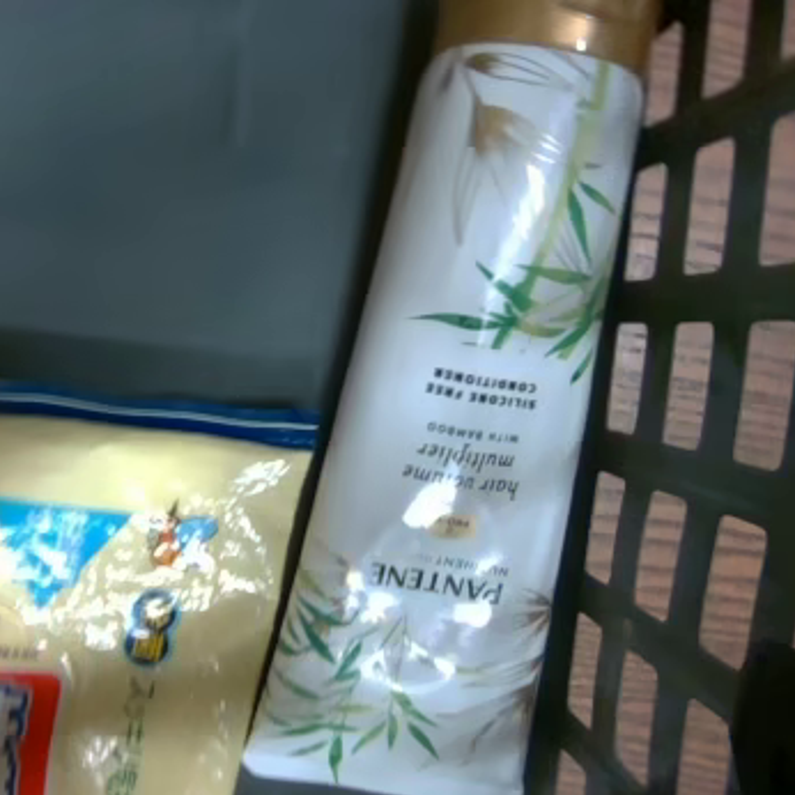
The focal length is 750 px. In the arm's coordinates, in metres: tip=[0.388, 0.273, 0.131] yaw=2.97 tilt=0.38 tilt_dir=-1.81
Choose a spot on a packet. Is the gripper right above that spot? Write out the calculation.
Packet: at (31, 525)
Going straight down, the gripper lands at: (317, 518)
Offset right in the picture ≈ -0.070 m
Offset up in the picture ≈ -0.001 m
Picture right, in the arm's axes = (cos(yaw), sin(yaw)) = (cos(2.97), sin(2.97)) = (-0.985, 0.171)
Picture up, in the arm's axes = (-sin(yaw), cos(yaw)) = (-0.171, -0.985)
Move = offset right · picture right + offset up · picture up = -0.070 · (-0.985, 0.171) + (-0.001) · (-0.171, -0.985) = (0.069, -0.011) m
Goal = tip + move = (0.388, 0.273) + (0.069, -0.011) = (0.457, 0.262) m
Length of the move = √(0.069² + (-0.011)²) = 0.070 m
Lined up (within 0.02 m)? 0.070 ≥ 0.02, so no
